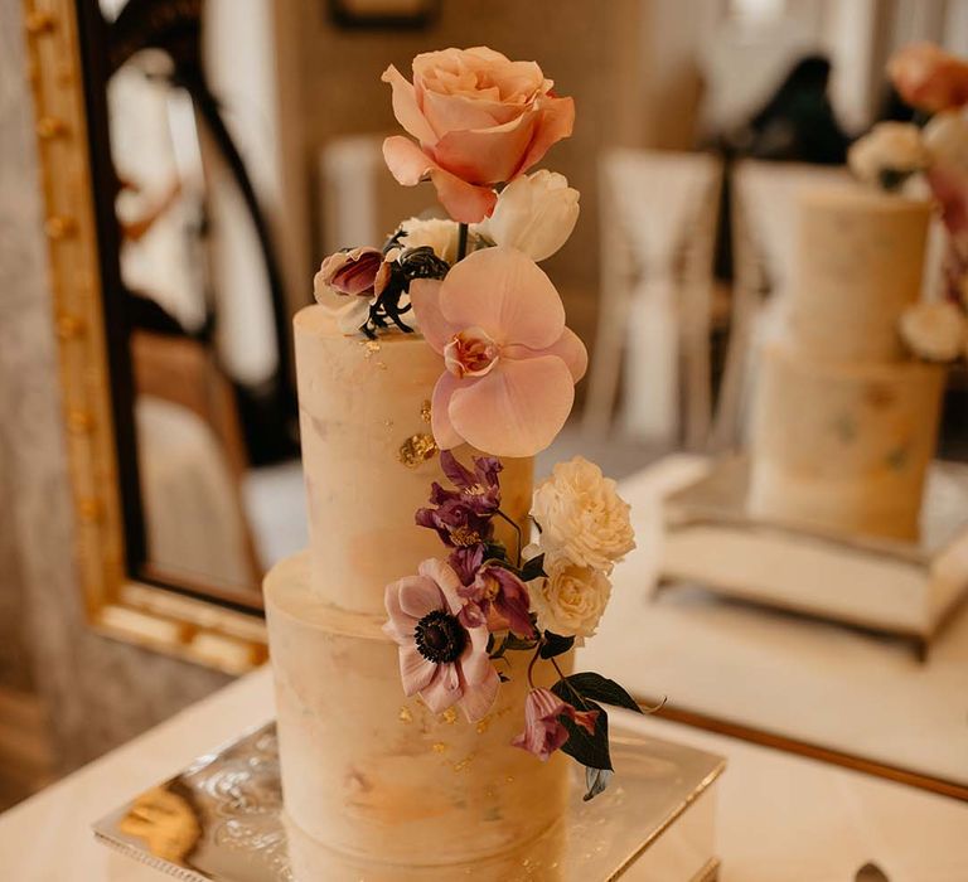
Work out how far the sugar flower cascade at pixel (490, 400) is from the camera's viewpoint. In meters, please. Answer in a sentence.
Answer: Seen from the camera, the sugar flower cascade at pixel (490, 400) lies at a depth of 0.890 metres.
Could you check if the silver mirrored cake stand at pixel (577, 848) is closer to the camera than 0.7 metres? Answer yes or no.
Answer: no
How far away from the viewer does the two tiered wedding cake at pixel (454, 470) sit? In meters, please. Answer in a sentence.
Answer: The two tiered wedding cake at pixel (454, 470) is at a depth of 0.905 metres.
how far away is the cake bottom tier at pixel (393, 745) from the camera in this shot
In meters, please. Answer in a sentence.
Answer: The cake bottom tier at pixel (393, 745) lies at roughly 0.976 metres from the camera.
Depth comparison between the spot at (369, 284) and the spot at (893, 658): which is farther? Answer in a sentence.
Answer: Between the spot at (369, 284) and the spot at (893, 658), the greater distance from the camera belongs to the spot at (893, 658).
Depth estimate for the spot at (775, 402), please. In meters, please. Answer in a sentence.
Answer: The camera is separated from the spot at (775, 402) by 1.432 metres.
